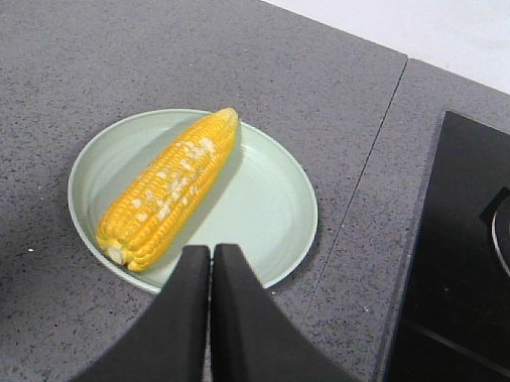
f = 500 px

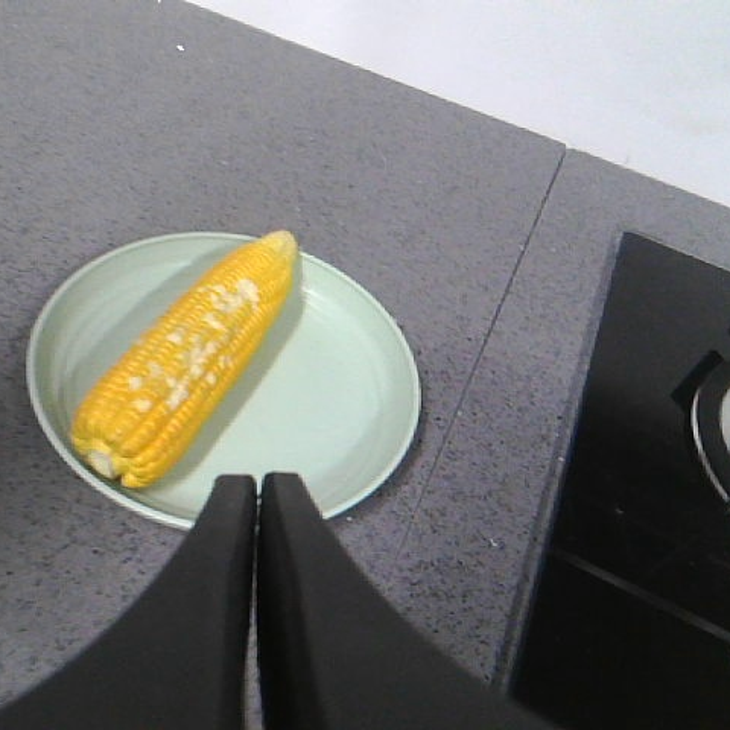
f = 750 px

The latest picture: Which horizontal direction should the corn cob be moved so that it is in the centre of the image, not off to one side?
right

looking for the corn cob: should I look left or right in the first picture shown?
left

